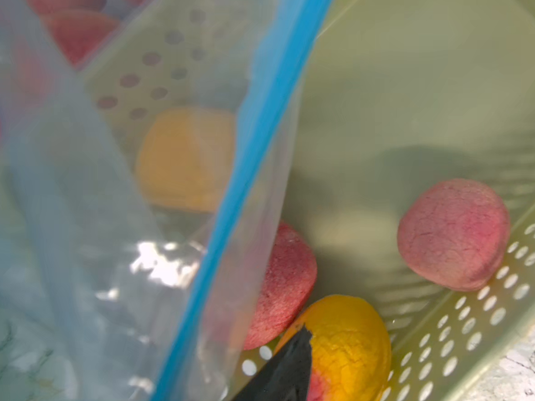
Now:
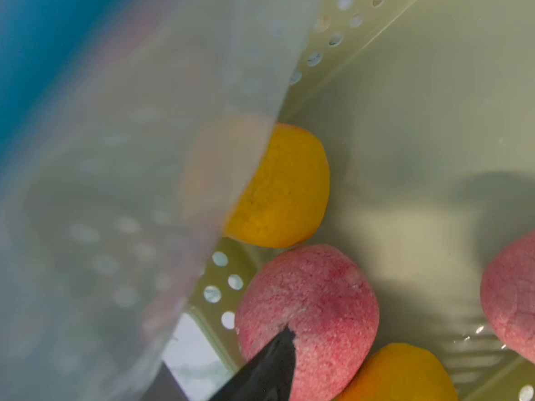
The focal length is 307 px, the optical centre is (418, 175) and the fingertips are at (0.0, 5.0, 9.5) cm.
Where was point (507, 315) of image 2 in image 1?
[409, 241]
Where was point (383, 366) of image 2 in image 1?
[318, 306]
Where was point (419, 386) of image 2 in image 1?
[347, 315]
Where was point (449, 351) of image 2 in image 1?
[383, 301]
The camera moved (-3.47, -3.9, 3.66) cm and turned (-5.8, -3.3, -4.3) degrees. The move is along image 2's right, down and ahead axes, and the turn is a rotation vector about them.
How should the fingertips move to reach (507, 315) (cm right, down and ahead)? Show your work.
Same point in image 1: (409, 241)
Lens distortion: small
Corrected for the turn = (409, 241) rotated by (5.8, 3.3, 4.3) degrees = (423, 209)
Disparity in y = 209 - 315 = -106 px
Pixels from centre = 209 - 175 = 34 px
Depth = (focal length * move down - pixels from centre * move ahead) / disparity = (307 * (-3.9) - 34 * 3.66) / (-106) = (-1197.3 - 124.44) / (-106) = -1321.74 / (-106) = 12.5 cm
Right of the camera ≈ 3.7 cm
Down from the camera ≈ 5.3 cm
Offset = (right, down, depth) - fingertips = (3.7, 5.3, 12.5) - (0.0, 5.0, 9.5) = (3.7, 0.3, 3.0) cm
Is that point where the fingertips would close? no
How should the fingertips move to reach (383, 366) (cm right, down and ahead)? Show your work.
Same point in image 1: (318, 306)
Lens distortion: small
Corrected for the turn = (318, 306) rotated by (5.8, 3.3, 4.3) degrees = (332, 262)
Disparity in y = 262 - 366 = -104 px
Pixels from centre = 262 - 175 = 87 px
Depth = (focal length * move down - pixels from centre * move ahead) / disparity = (307 * (-3.9) - 87 * 3.66) / (-104) = (-1197.3 - 318.42) / (-104) = -1515.72 / (-104) = 14.6 cm
Right of the camera ≈ -1.7 cm
Down from the camera ≈ 8.5 cm
Offset = (right, down, depth) - fingertips = (-1.7, 8.5, 14.6) - (0.0, 5.0, 9.5) = (-1.7, 3.5, 5.1) cm
Is that point where the fingertips would close? no
